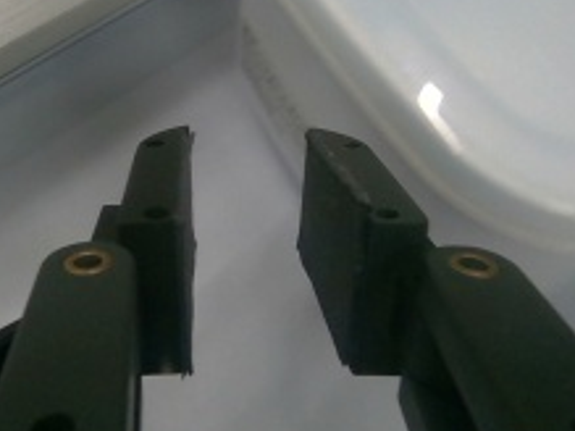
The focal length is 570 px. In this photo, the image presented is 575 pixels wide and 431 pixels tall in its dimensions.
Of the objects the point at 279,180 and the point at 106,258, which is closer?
the point at 106,258

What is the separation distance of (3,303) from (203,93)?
0.08m

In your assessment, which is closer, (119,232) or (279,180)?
(119,232)

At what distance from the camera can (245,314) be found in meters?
0.14

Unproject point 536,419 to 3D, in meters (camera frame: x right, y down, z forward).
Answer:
(0.023, 0.019, 0.056)

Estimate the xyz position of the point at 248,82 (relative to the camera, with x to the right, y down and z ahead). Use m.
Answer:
(-0.012, -0.040, 0.171)

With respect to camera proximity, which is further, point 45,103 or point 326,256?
point 45,103

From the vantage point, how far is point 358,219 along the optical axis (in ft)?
0.28

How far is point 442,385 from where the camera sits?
0.07 m

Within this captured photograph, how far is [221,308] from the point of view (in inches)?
5.43

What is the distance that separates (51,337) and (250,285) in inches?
3.28

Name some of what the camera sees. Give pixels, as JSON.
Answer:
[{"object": "container", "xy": [544, 45]}]

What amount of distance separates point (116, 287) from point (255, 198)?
8.5cm

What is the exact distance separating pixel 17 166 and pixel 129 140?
3.2 cm

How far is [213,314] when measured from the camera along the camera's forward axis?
0.14m

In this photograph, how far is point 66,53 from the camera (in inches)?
6.55

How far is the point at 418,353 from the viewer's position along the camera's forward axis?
0.08 metres

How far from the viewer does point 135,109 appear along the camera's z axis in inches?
6.33
